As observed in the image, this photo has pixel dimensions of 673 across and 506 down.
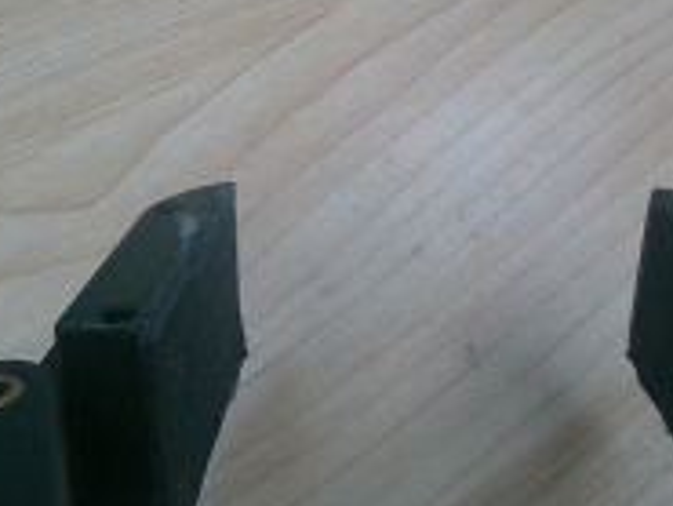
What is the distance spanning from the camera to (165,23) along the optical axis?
6.04 inches

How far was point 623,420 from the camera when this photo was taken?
116 mm

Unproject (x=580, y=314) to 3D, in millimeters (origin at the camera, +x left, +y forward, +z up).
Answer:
(-39, 124, -10)

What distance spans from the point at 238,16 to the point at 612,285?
87 mm

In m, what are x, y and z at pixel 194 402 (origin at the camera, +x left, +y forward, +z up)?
(0.014, 0.082, -0.015)

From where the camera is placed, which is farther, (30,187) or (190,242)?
(30,187)

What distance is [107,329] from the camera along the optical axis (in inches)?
2.73

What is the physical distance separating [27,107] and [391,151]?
6.6 cm

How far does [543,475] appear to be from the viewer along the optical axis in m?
0.11

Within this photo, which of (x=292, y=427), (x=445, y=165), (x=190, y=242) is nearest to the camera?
(x=190, y=242)

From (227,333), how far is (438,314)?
0.138 ft

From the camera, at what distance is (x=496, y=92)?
14.4 centimetres

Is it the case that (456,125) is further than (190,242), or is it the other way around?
(456,125)

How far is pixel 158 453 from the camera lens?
0.07 meters

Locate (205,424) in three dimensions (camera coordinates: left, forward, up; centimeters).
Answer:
(1.4, 8.6, -1.8)

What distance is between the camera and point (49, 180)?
137 mm

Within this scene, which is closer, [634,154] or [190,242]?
[190,242]

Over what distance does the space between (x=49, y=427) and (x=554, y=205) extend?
0.10m

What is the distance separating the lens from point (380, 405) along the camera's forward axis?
0.12 m

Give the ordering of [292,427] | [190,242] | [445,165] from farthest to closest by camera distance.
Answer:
[445,165] → [292,427] → [190,242]

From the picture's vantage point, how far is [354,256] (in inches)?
5.10

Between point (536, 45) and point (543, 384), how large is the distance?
6.7 centimetres

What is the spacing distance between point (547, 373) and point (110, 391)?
0.07 m
